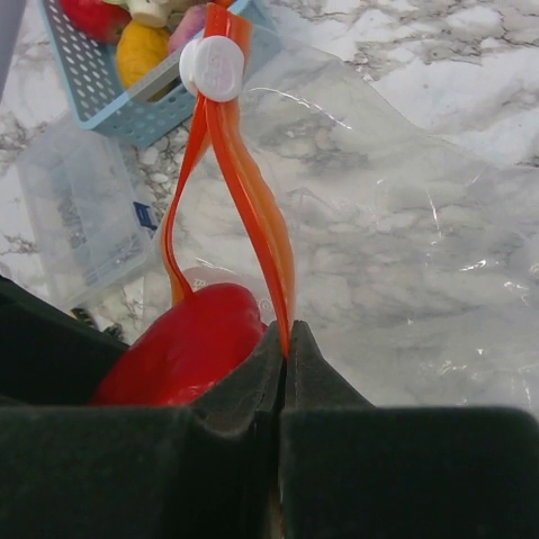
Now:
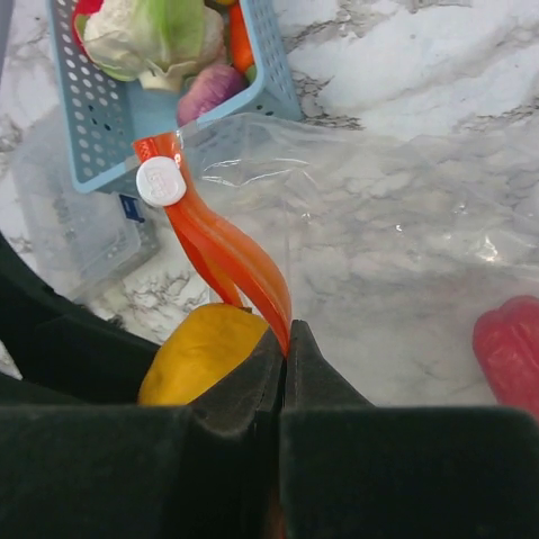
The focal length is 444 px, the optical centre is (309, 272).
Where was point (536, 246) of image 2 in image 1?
[527, 293]
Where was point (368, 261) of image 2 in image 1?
[370, 293]
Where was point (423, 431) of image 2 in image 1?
on the gripper
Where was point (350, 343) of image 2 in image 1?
[348, 369]
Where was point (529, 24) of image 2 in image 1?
[533, 88]
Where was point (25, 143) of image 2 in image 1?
[31, 145]
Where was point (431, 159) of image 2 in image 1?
[436, 202]
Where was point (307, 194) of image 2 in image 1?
[316, 223]
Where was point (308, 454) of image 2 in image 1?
on the gripper
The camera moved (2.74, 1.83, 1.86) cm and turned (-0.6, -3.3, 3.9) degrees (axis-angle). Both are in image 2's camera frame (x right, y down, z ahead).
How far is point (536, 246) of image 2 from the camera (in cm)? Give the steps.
Same point in image 1: (527, 293)
Lens distortion: small
With the camera's turn undone = (527, 293) rotated by (0.6, 3.3, -3.9) degrees = (560, 273)
Shift in y = 273 - 246 = 27 px
Pixels from centre = 273 - 272 = 1 px
Depth = (focal length * move down - pixels from centre * move ahead) / shift = (444 * 1.83 - 1 * 1.86) / 27 = (812.52 - 1.86) / 27 = 810.66 / 27 = 30.0 cm
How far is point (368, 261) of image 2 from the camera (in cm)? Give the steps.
Same point in image 1: (370, 293)
Lens distortion: small
With the camera's turn undone = (370, 293) rotated by (0.6, 3.3, -3.9) degrees = (397, 283)
Shift in x = 397 - 368 = 29 px
Pixels from centre = 397 - 309 = 88 px
Depth = (focal length * move right - pixels from centre * move ahead) / shift = (444 * 2.74 - 88 * 1.86) / 29 = (1216.56 - 163.68) / 29 = 1052.88 / 29 = 36.3 cm
